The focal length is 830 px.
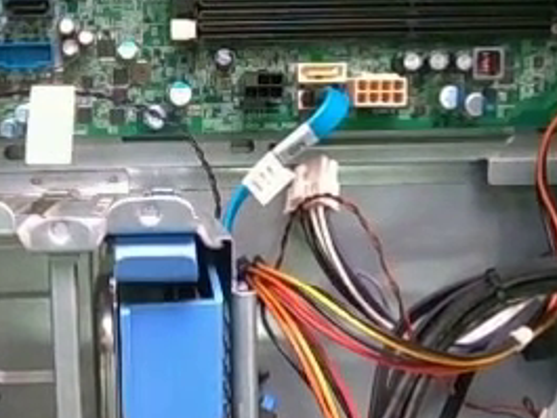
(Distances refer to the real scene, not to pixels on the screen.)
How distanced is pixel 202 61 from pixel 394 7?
0.071 meters

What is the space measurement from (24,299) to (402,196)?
15.4 cm

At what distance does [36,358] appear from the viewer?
1.049 ft

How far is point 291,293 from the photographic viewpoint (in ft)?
0.897

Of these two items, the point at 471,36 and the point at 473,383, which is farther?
the point at 473,383

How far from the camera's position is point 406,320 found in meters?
0.289

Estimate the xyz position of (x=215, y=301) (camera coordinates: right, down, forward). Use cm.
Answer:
(-1.3, 1.9, 17.2)

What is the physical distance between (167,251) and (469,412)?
0.226 m

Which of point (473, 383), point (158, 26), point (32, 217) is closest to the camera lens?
point (32, 217)

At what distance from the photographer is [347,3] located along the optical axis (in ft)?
1.009

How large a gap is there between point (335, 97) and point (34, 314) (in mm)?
145

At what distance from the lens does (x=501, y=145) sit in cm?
33.6

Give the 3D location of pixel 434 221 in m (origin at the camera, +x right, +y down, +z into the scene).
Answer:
(0.060, 0.005, 0.338)

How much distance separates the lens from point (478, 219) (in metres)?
0.341

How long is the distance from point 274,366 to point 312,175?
0.258 ft

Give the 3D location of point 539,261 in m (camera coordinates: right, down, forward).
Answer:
(0.084, 0.018, 0.283)

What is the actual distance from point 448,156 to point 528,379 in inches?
3.95

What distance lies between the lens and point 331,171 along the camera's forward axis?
0.319m

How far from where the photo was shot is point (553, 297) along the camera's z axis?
303 millimetres

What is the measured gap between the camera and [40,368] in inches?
12.62

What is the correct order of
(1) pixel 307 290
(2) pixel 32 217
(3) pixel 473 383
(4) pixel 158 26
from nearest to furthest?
(2) pixel 32 217 → (1) pixel 307 290 → (4) pixel 158 26 → (3) pixel 473 383

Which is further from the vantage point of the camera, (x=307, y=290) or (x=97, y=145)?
(x=97, y=145)

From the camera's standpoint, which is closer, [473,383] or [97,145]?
[97,145]
